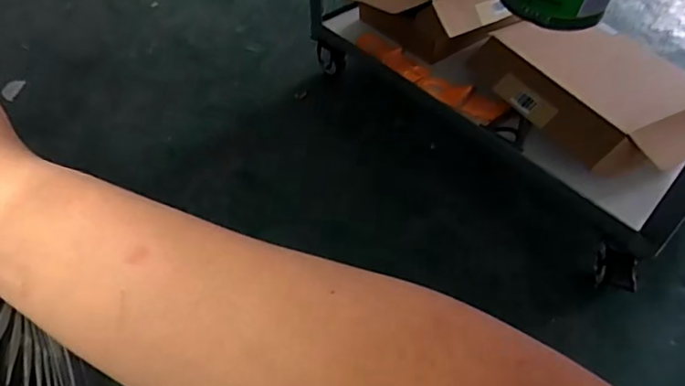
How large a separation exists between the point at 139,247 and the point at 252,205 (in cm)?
85.7

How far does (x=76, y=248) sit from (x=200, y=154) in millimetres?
980

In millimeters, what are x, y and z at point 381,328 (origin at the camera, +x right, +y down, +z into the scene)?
(15, 51, 195)

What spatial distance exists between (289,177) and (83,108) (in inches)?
22.56

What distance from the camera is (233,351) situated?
0.631 feet

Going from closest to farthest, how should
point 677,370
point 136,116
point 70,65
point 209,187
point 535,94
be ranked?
point 677,370 < point 535,94 < point 209,187 < point 136,116 < point 70,65

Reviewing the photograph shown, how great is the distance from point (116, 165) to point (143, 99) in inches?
9.29

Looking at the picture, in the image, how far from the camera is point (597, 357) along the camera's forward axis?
0.863m

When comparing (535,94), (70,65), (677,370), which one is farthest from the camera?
(70,65)

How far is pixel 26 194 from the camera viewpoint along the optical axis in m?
0.202

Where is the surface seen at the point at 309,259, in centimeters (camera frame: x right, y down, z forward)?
(-1.4, 2.7, 21.6)

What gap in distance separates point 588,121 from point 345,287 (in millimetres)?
824

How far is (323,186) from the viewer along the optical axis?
1.126 m

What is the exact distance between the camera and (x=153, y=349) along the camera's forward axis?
19.8 centimetres

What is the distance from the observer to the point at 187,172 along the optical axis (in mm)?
1116

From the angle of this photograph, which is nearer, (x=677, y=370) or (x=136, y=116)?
(x=677, y=370)

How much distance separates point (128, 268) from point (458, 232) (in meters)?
0.883

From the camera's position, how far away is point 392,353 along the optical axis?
0.625 ft

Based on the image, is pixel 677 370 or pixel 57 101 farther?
pixel 57 101

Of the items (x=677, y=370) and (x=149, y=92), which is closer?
(x=677, y=370)

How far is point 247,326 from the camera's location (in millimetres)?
193

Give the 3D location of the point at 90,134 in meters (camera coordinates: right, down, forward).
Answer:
(-0.578, -0.133, 1.200)

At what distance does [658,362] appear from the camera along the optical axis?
32.89 inches
